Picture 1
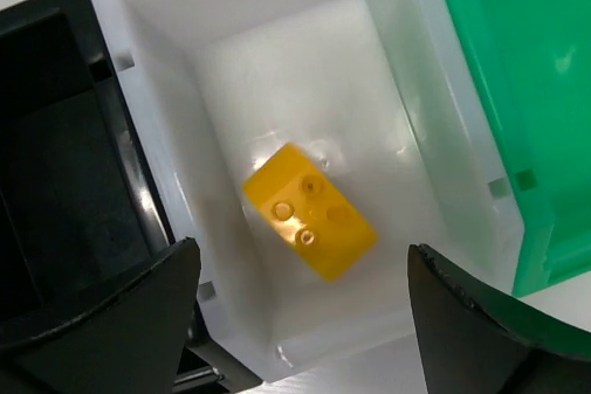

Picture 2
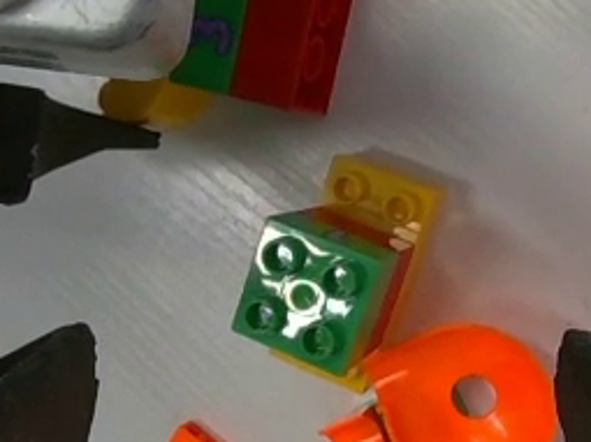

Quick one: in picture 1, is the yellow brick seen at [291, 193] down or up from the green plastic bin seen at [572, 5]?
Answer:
down
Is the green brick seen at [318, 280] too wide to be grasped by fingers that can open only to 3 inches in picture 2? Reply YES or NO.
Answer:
NO
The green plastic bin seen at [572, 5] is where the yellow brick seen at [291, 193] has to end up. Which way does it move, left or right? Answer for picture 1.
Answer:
right
